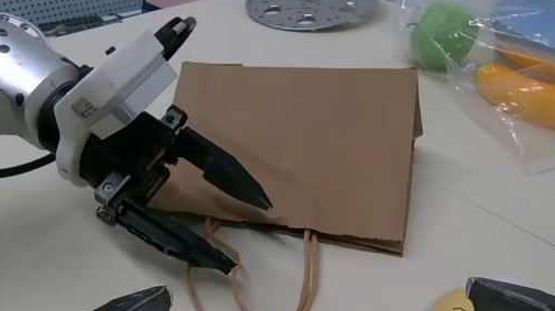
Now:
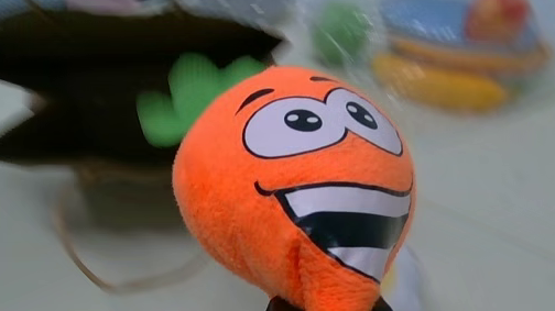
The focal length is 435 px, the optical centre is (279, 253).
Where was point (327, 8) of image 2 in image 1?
[435, 9]
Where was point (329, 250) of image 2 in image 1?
moved
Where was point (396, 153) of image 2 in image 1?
moved
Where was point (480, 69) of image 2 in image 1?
out of view
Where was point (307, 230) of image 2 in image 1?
moved
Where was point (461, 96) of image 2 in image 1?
out of view
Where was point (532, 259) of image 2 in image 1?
out of view
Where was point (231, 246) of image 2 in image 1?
moved
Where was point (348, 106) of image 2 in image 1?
moved
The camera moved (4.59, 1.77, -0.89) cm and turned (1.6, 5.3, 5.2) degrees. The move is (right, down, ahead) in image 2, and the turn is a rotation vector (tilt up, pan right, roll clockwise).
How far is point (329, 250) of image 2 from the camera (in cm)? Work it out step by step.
In image 1: it moved, so can't triangulate
Depth ≈ 7.4 cm
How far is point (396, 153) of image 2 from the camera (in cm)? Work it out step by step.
In image 1: it moved, so can't triangulate
Depth ≈ 9.5 cm
